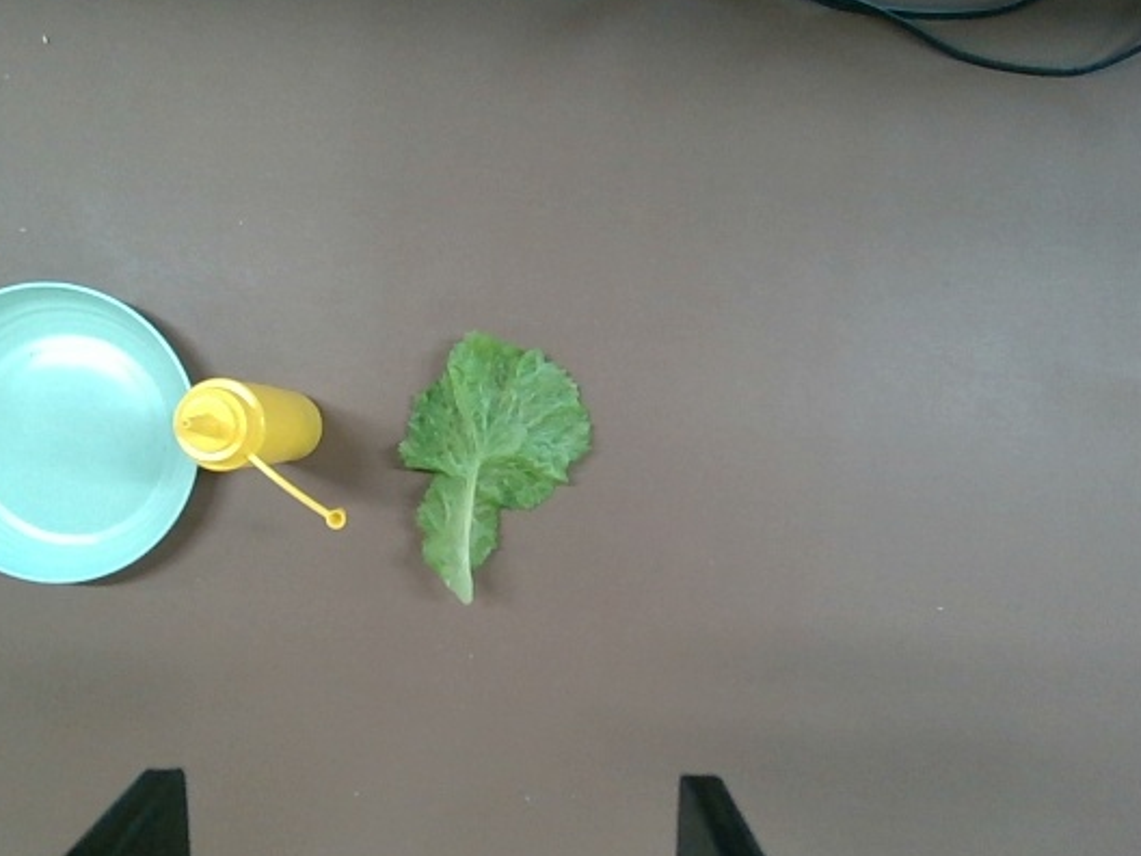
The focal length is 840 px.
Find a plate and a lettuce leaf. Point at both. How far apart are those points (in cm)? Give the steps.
Plate: pixel (50, 470), depth ≈ 56.9 cm
Lettuce leaf: pixel (502, 426), depth ≈ 55.2 cm
Gap in the image plane ≈ 31.0 cm
Depth gap = 56.9 - 55.2 = 1.7 cm
Straight-line distance = √(gap in the image plane² + depth gap²) = √(31.0² + 1.7²) = 31.0 cm
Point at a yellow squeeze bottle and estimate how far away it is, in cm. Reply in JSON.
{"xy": [234, 422], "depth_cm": 41.9}
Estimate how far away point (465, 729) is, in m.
0.59
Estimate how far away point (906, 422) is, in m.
0.57
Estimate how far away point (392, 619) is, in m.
0.58
